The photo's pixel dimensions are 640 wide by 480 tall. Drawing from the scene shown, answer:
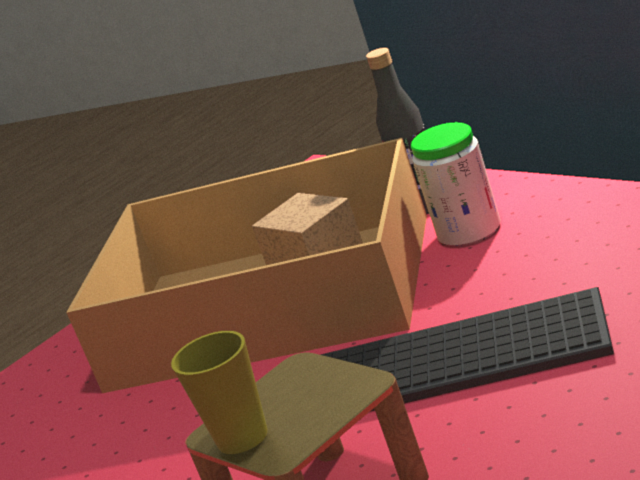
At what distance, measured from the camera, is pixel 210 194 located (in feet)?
6.518

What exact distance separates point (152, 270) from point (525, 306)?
0.618 meters

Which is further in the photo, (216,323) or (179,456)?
(216,323)

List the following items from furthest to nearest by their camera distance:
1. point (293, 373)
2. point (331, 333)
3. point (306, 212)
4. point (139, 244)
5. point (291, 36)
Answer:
point (291, 36), point (139, 244), point (306, 212), point (331, 333), point (293, 373)

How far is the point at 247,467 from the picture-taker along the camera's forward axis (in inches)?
52.03

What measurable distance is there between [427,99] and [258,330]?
74.3 centimetres

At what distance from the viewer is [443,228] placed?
6.051 ft

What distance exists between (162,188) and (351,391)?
384.4cm

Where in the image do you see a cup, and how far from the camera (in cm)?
(223,389), 131.1 cm

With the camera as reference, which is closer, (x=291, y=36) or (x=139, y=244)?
(x=139, y=244)

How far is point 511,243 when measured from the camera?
5.955ft

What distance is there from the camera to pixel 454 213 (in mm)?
1824

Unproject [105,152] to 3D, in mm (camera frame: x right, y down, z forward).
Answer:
(-851, -347, 5731)

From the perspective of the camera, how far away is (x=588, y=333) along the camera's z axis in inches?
60.56

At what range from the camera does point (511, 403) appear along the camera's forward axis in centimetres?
149.6

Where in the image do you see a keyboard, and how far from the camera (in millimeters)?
[490, 346], 1576 millimeters

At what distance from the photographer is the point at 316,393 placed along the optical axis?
4.595 feet

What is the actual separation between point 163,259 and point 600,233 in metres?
0.631

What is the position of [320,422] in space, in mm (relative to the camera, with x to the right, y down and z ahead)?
(0, 171, 1351)
